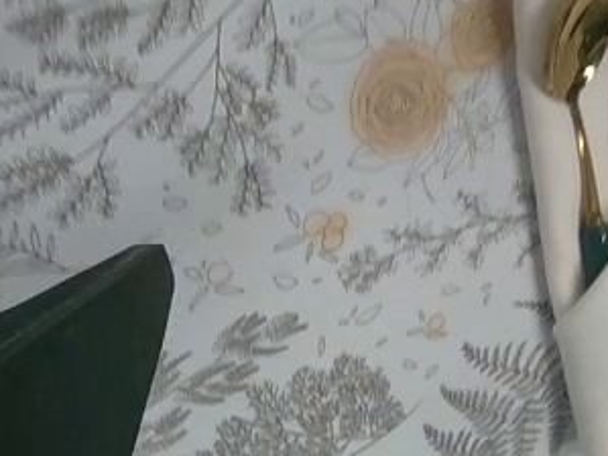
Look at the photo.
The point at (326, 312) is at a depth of 29.3cm.
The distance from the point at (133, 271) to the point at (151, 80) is 11.6cm.
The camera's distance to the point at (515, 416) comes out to 35.3cm.
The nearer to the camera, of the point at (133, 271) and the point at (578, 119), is the point at (133, 271).
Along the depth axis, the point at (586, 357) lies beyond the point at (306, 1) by 8.1cm.
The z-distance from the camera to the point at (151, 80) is 24.0cm.
